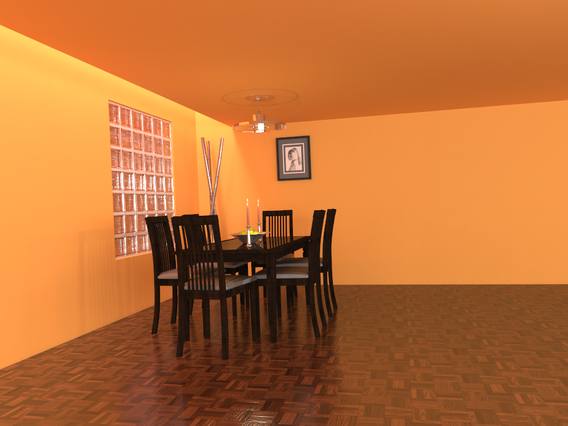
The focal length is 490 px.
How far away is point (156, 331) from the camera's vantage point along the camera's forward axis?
3.37 m

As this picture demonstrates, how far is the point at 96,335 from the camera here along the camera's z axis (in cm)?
337

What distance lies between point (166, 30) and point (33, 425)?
1843 mm

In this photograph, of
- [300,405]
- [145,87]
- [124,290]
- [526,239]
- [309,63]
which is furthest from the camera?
[526,239]

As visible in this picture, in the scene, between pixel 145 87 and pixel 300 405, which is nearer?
pixel 300 405

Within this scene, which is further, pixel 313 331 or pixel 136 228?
pixel 136 228

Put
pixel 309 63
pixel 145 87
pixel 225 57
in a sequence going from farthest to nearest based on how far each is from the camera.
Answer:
pixel 145 87, pixel 309 63, pixel 225 57

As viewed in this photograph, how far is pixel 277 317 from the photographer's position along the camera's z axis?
370 cm

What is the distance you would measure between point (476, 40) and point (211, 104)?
2.18m

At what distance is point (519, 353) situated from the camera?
2613 mm

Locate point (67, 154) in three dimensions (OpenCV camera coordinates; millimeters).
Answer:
(-1458, -395, 3319)

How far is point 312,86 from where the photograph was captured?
12.0ft

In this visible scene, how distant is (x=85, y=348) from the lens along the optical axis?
3067 mm

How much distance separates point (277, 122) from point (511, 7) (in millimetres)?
1870

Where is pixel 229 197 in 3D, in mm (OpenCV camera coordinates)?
(-589, -166, 5360)

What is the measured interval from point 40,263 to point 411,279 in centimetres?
338

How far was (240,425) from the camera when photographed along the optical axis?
1886 mm

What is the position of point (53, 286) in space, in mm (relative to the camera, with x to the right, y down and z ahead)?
(-1469, 468, 3135)

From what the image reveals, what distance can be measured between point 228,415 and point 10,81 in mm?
2257

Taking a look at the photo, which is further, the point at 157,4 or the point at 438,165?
the point at 438,165

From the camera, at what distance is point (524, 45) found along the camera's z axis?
2866 millimetres

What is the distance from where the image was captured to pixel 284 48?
2750mm

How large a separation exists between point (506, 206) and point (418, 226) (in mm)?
833
